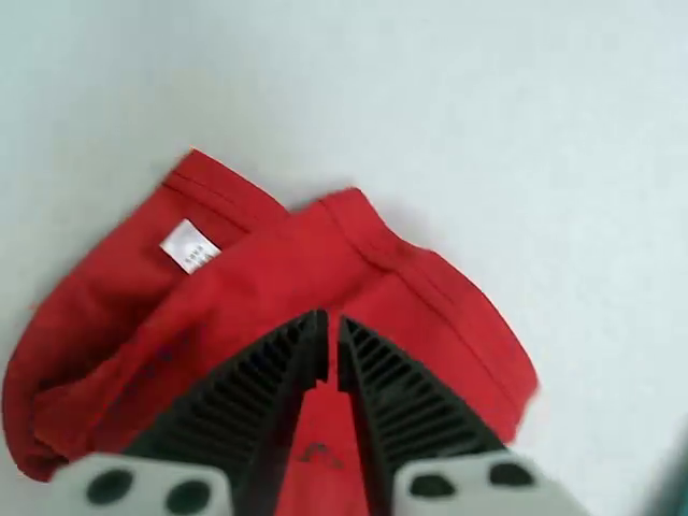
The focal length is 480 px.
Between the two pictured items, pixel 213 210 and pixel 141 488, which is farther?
pixel 213 210

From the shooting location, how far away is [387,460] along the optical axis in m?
0.082

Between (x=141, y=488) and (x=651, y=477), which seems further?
(x=651, y=477)

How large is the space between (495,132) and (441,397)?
154 millimetres

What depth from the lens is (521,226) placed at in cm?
21.6

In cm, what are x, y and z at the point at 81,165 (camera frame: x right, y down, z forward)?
(-11.5, -3.9, 20.5)

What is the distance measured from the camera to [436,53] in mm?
217

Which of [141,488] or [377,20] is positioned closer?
[141,488]

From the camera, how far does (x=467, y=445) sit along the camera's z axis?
8.4 centimetres

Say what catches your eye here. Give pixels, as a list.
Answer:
- red cloth (268, 290)

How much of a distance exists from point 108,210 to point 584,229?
0.207m

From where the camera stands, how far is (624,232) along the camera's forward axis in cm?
21.8

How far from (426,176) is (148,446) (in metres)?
0.162

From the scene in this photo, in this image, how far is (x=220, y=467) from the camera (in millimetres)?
80

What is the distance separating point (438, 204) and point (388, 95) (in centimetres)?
5.3

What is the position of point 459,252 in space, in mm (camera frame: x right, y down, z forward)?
(47, -3, 214)

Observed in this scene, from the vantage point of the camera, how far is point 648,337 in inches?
8.54

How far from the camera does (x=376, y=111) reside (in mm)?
214
